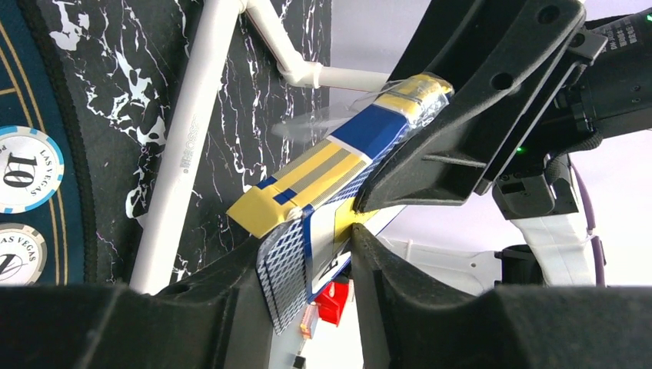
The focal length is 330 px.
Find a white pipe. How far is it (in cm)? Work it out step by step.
Position in the image: (202, 77)
Opposite edges: (167, 140), (201, 149)
Size in pixels = √((201 − 167)² + (149 − 140)²) = 35 px
True size ≈ 2.4 cm
Depth = focal length × true size ÷ size in pixels = 330 × 2.4 ÷ 35 = 22.6 cm
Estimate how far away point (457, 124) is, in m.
0.143
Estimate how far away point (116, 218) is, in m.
0.219
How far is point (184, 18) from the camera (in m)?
0.246
